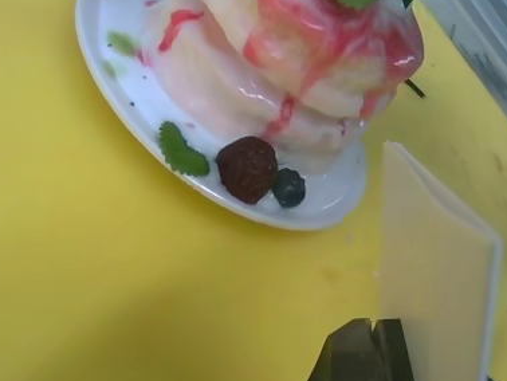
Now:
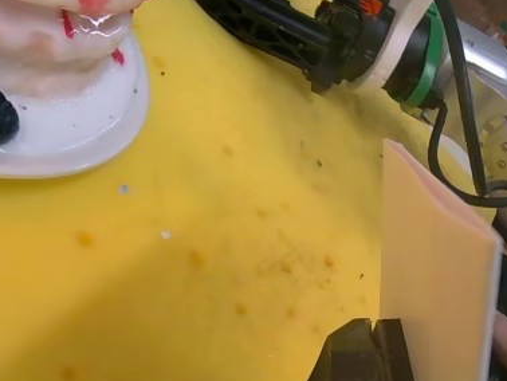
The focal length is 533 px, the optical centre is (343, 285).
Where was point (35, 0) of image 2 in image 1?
[334, 114]
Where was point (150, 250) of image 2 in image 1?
[372, 284]
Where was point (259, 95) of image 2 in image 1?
[427, 160]
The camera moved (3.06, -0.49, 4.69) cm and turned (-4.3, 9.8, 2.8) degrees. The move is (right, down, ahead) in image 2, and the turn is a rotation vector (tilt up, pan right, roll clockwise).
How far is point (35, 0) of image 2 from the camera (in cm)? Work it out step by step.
Same point in image 1: (334, 114)
Lens distortion: small
Without the rotation = (334, 114) rotated by (4.3, -9.8, -2.8) degrees = (230, 68)
Parallax in x = 230 - 35 = 195 px
Pixels from centre = 230 - 343 = -113 px
Depth = (focal length * move right - pixels from centre * move ahead) / parallax = (533 * 3.06 - (-113) * 4.69) / 195 = (1630.98 - (-529.97)) / 195 = 2160.95 / 195 = 11.1 cm
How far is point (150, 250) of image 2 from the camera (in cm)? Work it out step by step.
Same point in image 1: (372, 284)
Lens distortion: small
Without the rotation = (372, 284) rotated by (4.3, -9.8, -2.8) degrees = (279, 245)
Parallax in x = 279 - 150 = 129 px
Pixels from centre = 279 - 343 = -64 px
Depth = (focal length * move right - pixels from centre * move ahead) / parallax = (533 * 3.06 - (-64) * 4.69) / 129 = (1630.98 - (-300.16)) / 129 = 1931.14 / 129 = 15.0 cm
